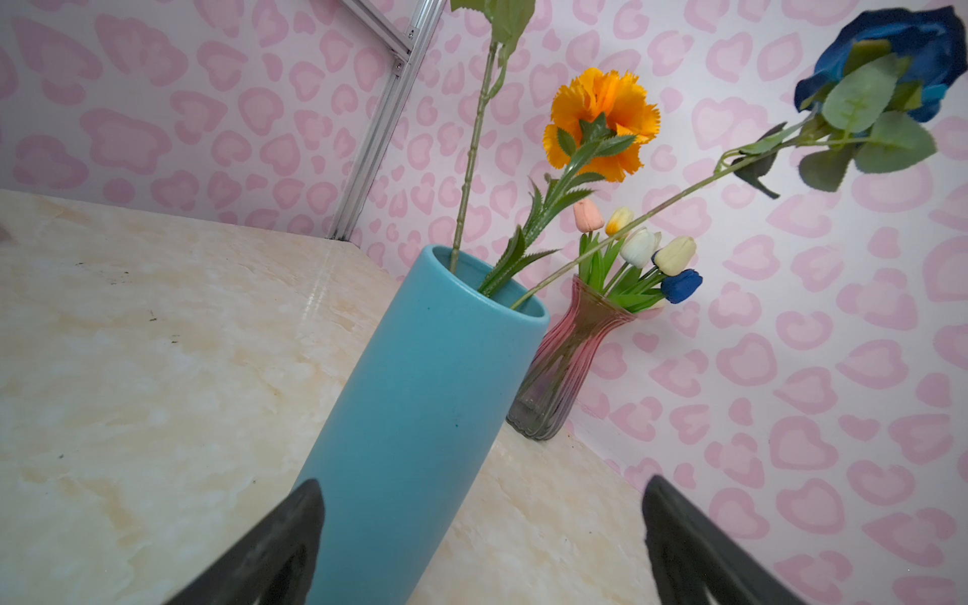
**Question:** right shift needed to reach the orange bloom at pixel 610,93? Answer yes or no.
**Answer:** yes

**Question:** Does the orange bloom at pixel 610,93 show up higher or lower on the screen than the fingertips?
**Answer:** higher

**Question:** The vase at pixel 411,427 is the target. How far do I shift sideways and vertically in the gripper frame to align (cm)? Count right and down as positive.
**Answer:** (-2.9, 2.6)

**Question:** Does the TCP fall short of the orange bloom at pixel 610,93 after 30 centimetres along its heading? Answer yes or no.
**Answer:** no

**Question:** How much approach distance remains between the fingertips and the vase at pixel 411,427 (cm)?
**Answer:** 5.0

